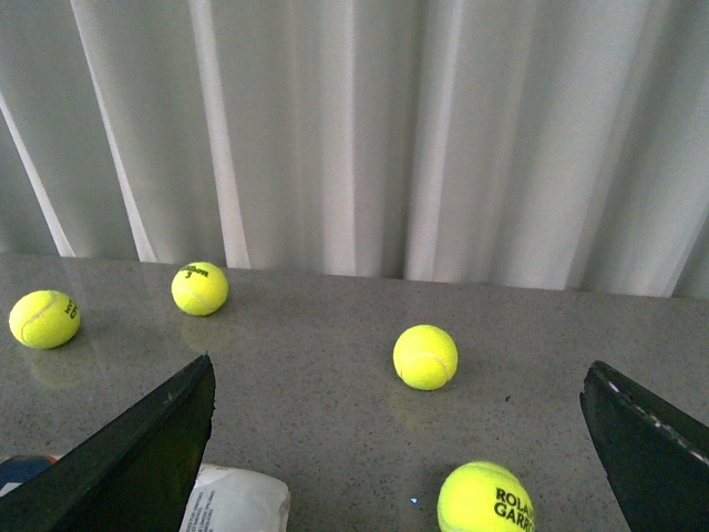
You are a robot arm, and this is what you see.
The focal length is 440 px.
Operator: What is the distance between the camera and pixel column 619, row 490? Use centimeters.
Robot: approx. 8.7 cm
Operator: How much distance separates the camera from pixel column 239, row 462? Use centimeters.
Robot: approx. 39.1 cm
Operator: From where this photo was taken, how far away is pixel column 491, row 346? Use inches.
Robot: approx. 21.2 in
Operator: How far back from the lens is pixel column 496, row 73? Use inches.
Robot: approx. 20.8 in
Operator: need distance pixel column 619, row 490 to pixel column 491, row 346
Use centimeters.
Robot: approx. 46.9 cm
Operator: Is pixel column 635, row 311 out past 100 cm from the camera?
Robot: no
